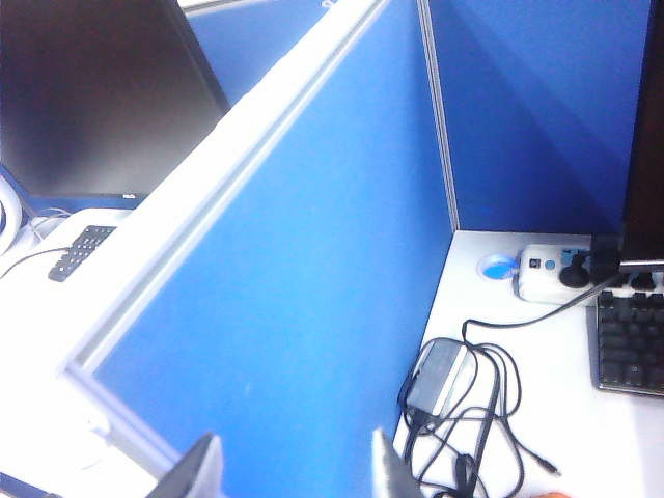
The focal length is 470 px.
Which is the closer of the two, the point at (578, 301) or the point at (392, 479)?
A. the point at (578, 301) B. the point at (392, 479)
-> B
Could you figure out which of the point at (200, 331) and the point at (132, 138) is farther away?
A. the point at (132, 138) B. the point at (200, 331)
-> A
the depth at the point at (297, 79)?
A. 63.1 cm B. 36.3 cm C. 109.8 cm
-> B
is the point at (534, 232) further away than 30 cm from cam
A. Yes B. No
-> A
Camera distance of the point at (198, 434)?
A. 28.2 cm B. 15.6 cm C. 4.8 cm D. 8.7 cm
-> A
Estimate, in the real 3D scene, the distance from the point at (297, 79) to the point at (198, 434).
A. 25.9 cm B. 17.6 cm
-> A
Compute the norm of the vector from the point at (200, 331) to the point at (578, 301).
A. 30.1 cm B. 110.1 cm C. 57.6 cm
-> C
